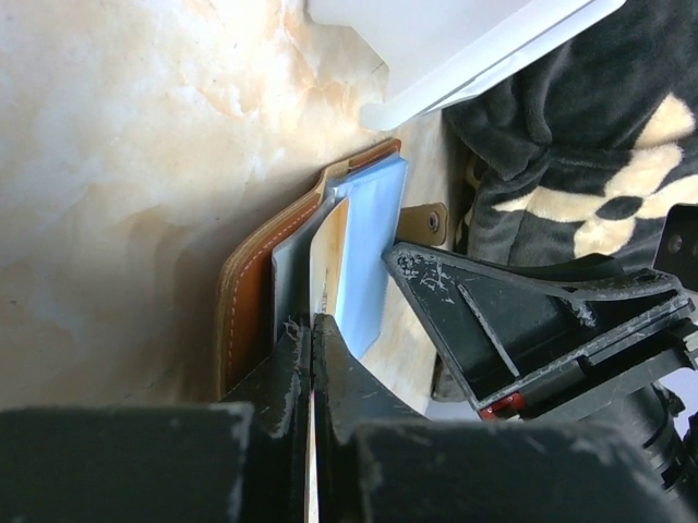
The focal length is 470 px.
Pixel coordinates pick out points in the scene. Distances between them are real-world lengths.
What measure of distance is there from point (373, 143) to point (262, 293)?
108 millimetres

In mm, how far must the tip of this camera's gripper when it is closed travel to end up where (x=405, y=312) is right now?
230

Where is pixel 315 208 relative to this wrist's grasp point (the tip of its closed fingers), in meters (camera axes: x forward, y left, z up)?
(0.003, -0.001, 0.036)

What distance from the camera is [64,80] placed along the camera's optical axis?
7.1cm

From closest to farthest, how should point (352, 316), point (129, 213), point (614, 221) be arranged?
1. point (129, 213)
2. point (352, 316)
3. point (614, 221)

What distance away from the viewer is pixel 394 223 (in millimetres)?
223

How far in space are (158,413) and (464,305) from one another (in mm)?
199

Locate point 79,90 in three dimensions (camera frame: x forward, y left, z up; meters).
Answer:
(0.074, 0.045, 0.028)

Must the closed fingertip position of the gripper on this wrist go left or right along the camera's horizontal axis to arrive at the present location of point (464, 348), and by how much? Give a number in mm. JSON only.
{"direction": "right", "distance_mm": 64}

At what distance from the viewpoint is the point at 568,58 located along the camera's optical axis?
0.278 metres

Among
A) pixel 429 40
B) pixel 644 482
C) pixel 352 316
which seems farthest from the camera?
pixel 352 316

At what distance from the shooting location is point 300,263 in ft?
0.447

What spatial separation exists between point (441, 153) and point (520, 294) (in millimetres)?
150

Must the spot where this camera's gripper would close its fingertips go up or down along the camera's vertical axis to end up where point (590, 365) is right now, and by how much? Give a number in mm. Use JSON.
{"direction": "down", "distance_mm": 25}

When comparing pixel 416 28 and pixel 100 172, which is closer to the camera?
pixel 100 172

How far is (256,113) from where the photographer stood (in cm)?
12.2

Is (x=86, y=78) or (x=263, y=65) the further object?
(x=263, y=65)

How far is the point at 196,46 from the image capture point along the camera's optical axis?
0.314 feet

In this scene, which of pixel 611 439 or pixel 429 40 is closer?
pixel 611 439

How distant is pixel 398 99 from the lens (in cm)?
11.8

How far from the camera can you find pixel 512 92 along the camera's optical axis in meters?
0.289

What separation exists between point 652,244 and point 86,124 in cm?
45.9

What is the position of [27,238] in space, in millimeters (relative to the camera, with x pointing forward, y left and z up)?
(72, 52, 4)

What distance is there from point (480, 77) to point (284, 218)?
0.208 feet

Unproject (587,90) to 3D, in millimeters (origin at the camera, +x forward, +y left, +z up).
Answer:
(291, -142, 102)

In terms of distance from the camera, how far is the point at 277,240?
129 millimetres

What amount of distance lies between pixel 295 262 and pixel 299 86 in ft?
0.171
